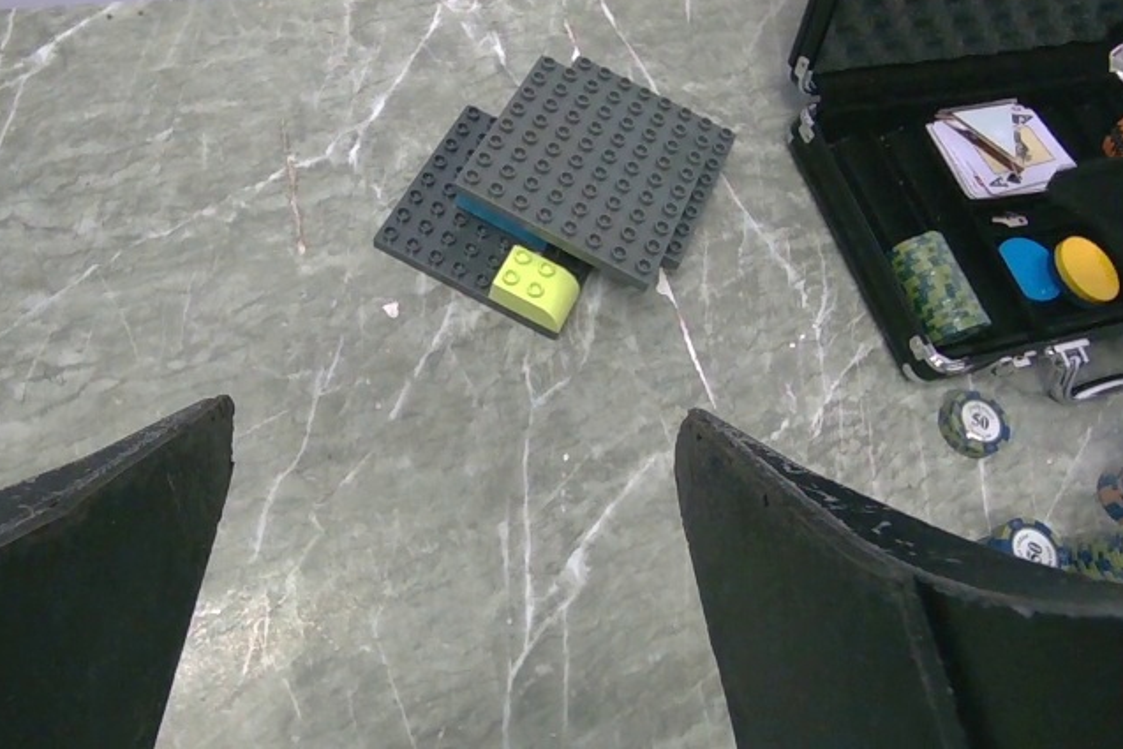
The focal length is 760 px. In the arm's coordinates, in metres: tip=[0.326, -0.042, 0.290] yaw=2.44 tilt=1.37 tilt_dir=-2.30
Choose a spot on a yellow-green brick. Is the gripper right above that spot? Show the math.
Yellow-green brick: pixel (533, 286)
Spot straight below the gripper: (397, 609)
Gap right in the picture ~ 0.067 m
Gap up in the picture ~ 0.178 m
Picture right, in the arm's axes = (cos(yaw), sin(yaw)) = (cos(2.44), sin(2.44)) = (-0.764, 0.645)
Picture up, in the arm's axes = (-sin(yaw), cos(yaw)) = (-0.645, -0.764)
Move = gap right * picture right + gap up * picture up = 0.067 * (-0.764, 0.645) + 0.178 * (-0.645, -0.764) = (-0.166, -0.093) m
New position = tip + move = (0.326, -0.042) + (-0.166, -0.093) = (0.160, -0.135) m
Length of the move = sqrt((-0.166)**2 + (-0.093)**2) = 0.190 m
Lined up (within 0.02 m)? 0.190 >= 0.02, so no
